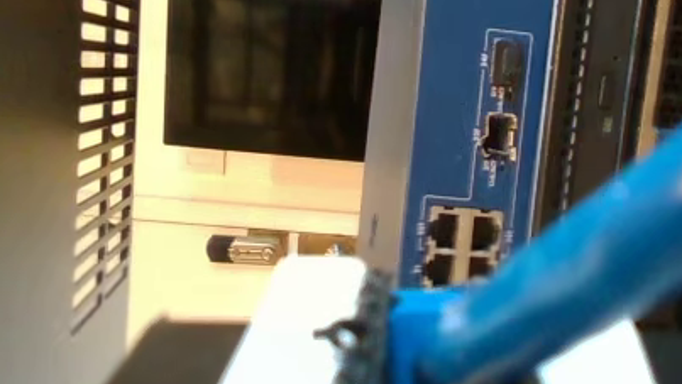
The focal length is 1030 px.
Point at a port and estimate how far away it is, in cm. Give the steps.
Location: (500, 131)
Endpoints: (497, 160), (501, 112)
Size in the image = sqrt((501 - 497)^2 + (160 - 112)^2) = 48 px
Real size: about 1.6 cm
Depth = focal length * real size / size in the image = 1030 * 1.6 / 48 = 34.3 cm
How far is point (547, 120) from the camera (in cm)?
34.6
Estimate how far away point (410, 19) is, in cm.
37.4
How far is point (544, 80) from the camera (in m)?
0.348
